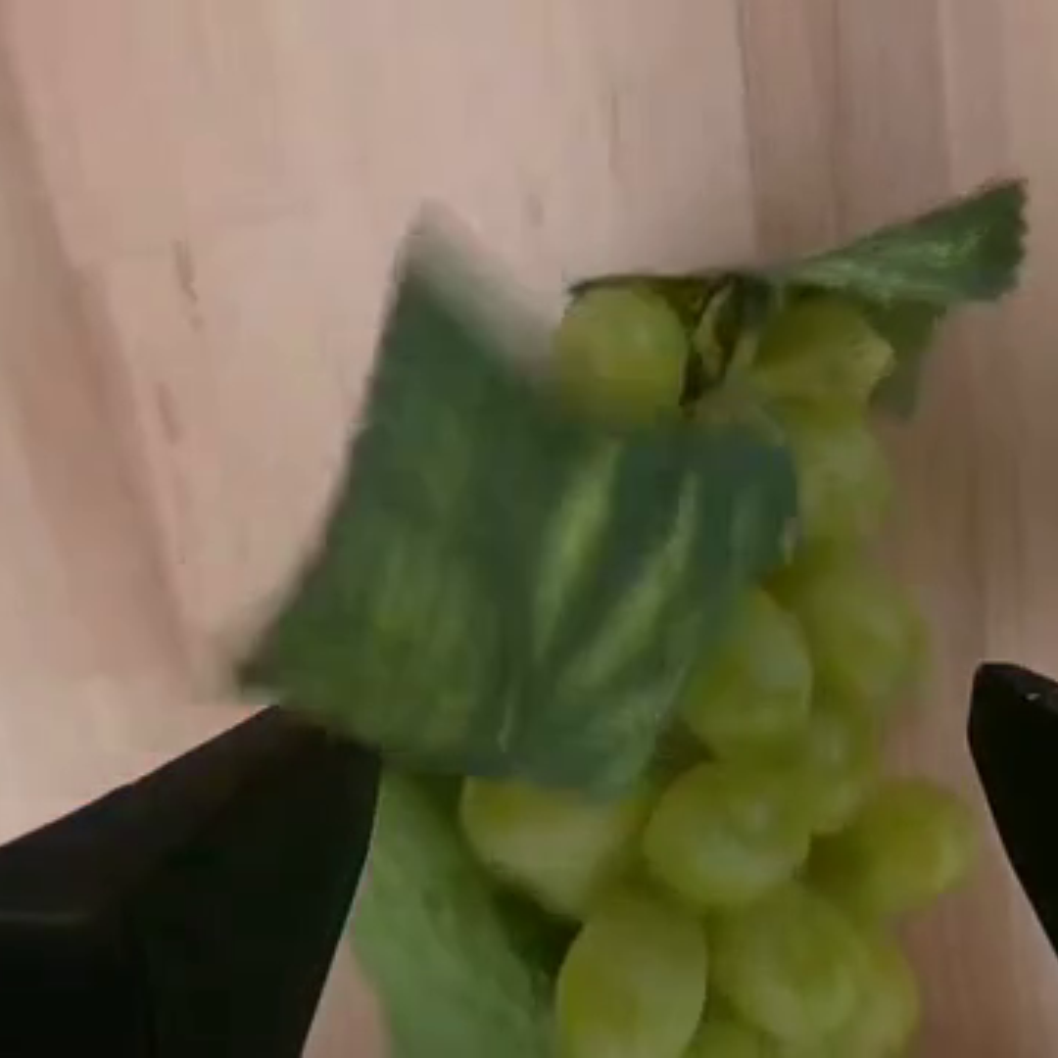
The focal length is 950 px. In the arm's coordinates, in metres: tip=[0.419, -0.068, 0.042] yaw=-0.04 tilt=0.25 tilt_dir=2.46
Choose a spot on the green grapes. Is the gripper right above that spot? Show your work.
Green grapes: at (786, 768)
Spot straight below the gripper: (695, 697)
Error right in the image: about 0.010 m
Error up in the image: about -0.004 m
Image right, in the arm's axes = (cos(yaw), sin(yaw)) = (cos(-0.04), sin(-0.04)) = (0.999, -0.040)
Image up, in the arm's axes = (-sin(yaw), cos(yaw)) = (0.040, 0.999)
Move = error right * image right + error up * image up = 0.010 * (0.999, -0.040) + (-0.004) * (0.040, 0.999) = (0.010, -0.004) m
Goal = tip + move = (0.419, -0.068) + (0.010, -0.004) = (0.429, -0.072) m
Length of the move = sqrt(0.010^2 + (-0.004)^2) = 0.011 m
Lined up (within 0.02 m)? 0.011 < 0.02, so yes
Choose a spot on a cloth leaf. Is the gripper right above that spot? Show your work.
Cloth leaf: at (524, 574)
Spot straight below the gripper: (695, 697)
Error right in the image: about -0.012 m
Error up in the image: about 0.021 m
Image right, in the arm's axes = (cos(yaw), sin(yaw)) = (cos(-0.04), sin(-0.04)) = (0.999, -0.040)
Image up, in the arm's axes = (-sin(yaw), cos(yaw)) = (0.040, 0.999)
Move = error right * image right + error up * image up = -0.012 * (0.999, -0.040) + 0.021 * (0.040, 0.999) = (-0.011, 0.021) m
Goal = tip + move = (0.419, -0.068) + (-0.011, 0.021) = (0.408, -0.047) m
Length of the move = sqrt((-0.011)^2 + 0.021^2) = 0.024 m
Lined up (within 0.02 m)? 0.024 >= 0.02, so no
